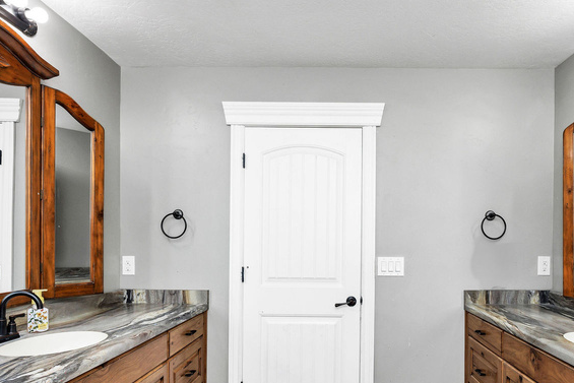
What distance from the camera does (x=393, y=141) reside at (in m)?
2.70

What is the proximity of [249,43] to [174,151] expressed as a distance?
848mm

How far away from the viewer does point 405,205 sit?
8.68ft

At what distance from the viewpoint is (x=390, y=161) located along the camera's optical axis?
2.69 metres

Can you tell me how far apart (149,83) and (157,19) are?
634mm

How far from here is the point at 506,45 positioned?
238cm

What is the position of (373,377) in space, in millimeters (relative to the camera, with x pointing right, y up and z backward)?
(559, -1197, -2483)

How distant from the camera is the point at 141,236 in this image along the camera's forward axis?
2.86m

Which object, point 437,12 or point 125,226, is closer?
point 437,12

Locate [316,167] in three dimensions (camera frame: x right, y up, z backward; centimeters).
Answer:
(21, 14, -270)

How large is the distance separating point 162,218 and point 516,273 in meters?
2.35

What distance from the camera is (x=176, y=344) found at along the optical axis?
223 centimetres

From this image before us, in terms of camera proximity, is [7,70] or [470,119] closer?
[7,70]

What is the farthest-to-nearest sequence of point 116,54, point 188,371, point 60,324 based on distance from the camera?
point 116,54 > point 188,371 > point 60,324

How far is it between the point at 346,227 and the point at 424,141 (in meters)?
0.76

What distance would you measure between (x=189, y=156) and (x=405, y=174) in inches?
55.6

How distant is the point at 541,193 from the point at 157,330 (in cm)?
243

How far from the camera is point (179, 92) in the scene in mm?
2951

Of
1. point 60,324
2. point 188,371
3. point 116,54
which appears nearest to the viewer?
point 60,324

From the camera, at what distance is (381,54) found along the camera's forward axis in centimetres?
259

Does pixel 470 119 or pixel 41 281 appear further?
pixel 470 119

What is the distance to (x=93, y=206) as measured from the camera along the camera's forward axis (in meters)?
2.62

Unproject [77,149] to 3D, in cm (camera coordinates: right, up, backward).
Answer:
(-112, 20, -253)
